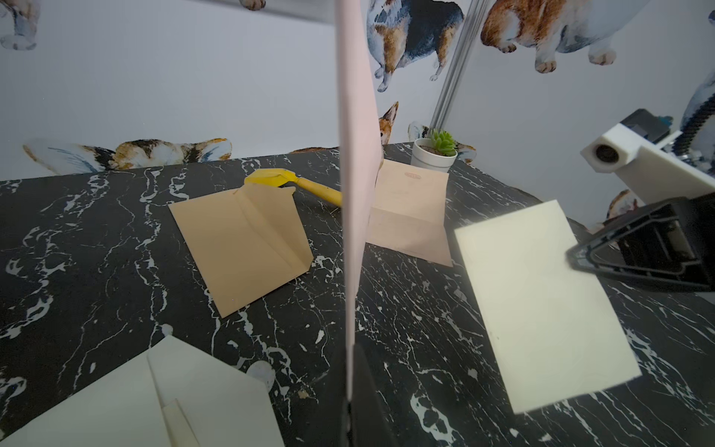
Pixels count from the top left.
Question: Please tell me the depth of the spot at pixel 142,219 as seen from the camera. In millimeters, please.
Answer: 349mm

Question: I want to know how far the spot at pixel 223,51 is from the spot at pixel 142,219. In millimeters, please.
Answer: 307mm

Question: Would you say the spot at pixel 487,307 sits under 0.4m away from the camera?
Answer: yes

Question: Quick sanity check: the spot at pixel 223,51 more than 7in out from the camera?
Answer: yes

